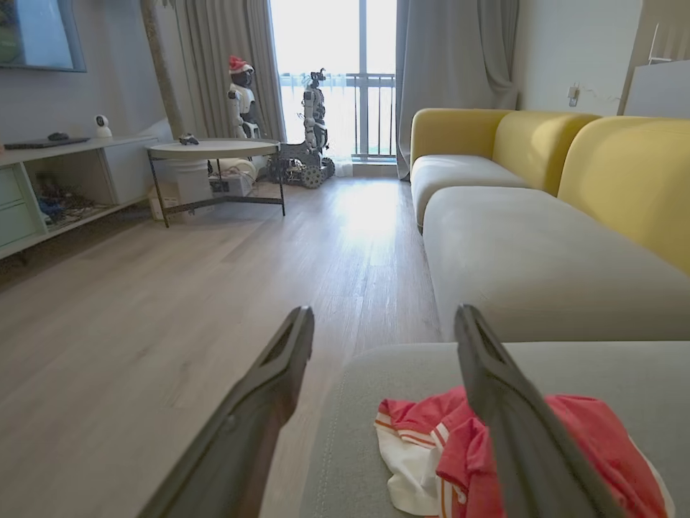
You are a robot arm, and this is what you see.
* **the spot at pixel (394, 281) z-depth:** 149.0 centimetres.
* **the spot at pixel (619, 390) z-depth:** 40.8 centimetres.
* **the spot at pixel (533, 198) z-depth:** 131.4 centimetres.
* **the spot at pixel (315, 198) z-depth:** 287.8 centimetres.
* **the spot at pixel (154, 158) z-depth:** 215.0 centimetres.
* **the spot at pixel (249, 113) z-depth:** 334.0 centimetres.
